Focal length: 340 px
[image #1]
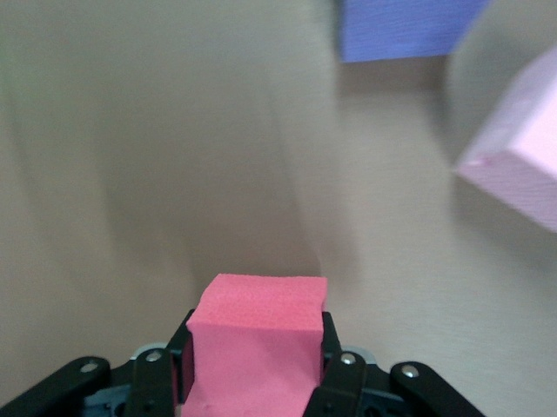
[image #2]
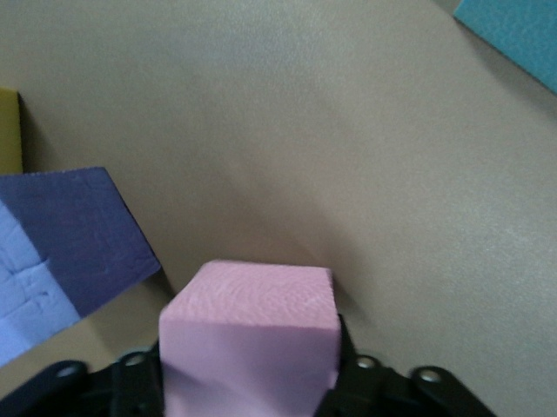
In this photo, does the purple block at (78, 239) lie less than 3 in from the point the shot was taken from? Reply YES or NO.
NO
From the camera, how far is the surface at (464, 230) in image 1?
I'd say 7.0 in.
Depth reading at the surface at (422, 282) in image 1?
7.1 in from the camera.
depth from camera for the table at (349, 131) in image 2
That's 5.9 in.
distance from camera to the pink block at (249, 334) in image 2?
4.3 in or so.
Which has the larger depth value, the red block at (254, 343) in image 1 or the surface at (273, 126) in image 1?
The farther one is the surface at (273, 126) in image 1.
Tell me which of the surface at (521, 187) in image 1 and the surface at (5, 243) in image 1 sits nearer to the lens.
the surface at (521, 187) in image 1
